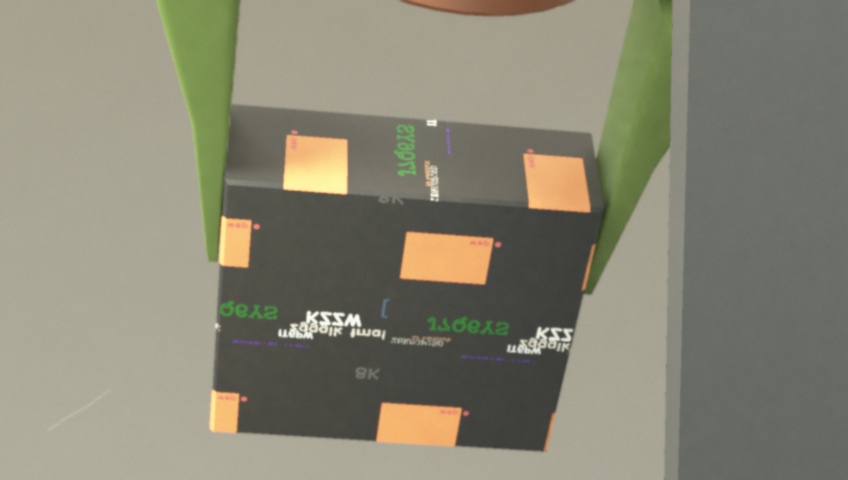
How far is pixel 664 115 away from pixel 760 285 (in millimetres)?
125

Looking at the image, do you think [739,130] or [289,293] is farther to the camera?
[289,293]

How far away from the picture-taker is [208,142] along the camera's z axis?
354 mm

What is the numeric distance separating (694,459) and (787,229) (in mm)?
43

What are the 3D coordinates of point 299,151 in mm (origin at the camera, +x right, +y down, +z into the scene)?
(-26, -19, 368)

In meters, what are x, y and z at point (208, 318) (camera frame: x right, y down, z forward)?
(-0.089, 0.032, 0.716)

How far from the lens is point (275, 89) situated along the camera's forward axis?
83.6cm

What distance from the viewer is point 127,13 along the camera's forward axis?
89.7 cm

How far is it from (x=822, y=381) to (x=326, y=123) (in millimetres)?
161

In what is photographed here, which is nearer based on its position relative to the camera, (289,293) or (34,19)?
(289,293)

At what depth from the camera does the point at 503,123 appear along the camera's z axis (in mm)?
801

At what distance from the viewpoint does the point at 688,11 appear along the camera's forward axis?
7.87 inches

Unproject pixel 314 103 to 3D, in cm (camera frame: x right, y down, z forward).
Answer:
(-5.2, -6.5, 82.4)

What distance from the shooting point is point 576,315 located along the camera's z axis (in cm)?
38.4

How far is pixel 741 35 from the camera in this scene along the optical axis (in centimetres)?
20.2

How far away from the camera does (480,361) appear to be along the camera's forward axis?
1.285ft

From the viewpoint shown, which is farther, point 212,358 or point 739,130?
point 212,358

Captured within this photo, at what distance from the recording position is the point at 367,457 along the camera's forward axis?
0.65 meters

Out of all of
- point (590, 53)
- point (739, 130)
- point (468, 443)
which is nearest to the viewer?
point (739, 130)

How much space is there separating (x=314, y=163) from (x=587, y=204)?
0.190ft

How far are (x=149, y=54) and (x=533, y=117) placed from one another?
201 millimetres

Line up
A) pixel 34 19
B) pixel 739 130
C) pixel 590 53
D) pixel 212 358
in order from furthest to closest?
pixel 34 19 > pixel 590 53 > pixel 212 358 > pixel 739 130

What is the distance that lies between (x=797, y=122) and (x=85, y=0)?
741mm
